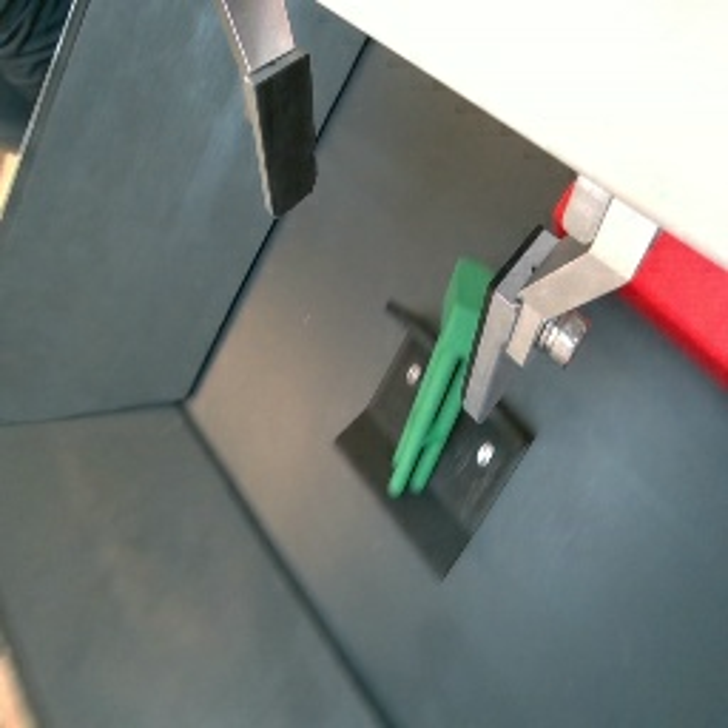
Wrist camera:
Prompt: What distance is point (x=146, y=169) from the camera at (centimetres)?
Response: 41.3 centimetres.

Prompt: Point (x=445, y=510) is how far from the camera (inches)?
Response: 14.1 inches.

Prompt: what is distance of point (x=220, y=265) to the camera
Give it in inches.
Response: 17.8 inches.

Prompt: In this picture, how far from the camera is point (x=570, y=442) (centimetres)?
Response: 33.1 centimetres.

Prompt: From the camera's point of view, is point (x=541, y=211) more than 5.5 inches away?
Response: Yes.

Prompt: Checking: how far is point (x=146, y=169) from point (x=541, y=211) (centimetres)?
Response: 35.2 centimetres.

